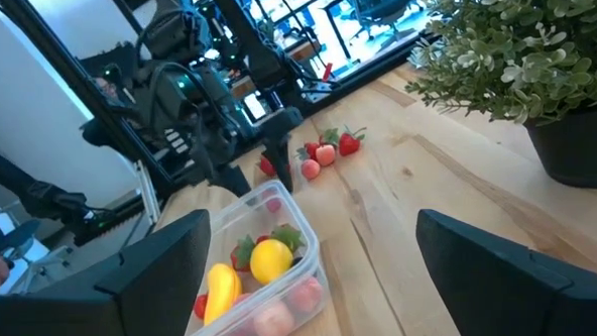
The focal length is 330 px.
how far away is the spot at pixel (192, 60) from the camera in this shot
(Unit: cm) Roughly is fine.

40 centimetres

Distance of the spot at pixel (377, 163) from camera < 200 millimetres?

no

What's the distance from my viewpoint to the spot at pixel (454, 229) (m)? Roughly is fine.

0.09 metres

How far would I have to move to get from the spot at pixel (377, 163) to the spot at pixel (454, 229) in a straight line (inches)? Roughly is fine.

14 inches

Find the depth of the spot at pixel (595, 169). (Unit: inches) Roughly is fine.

9 inches

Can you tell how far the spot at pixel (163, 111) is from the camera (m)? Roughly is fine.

0.36 metres

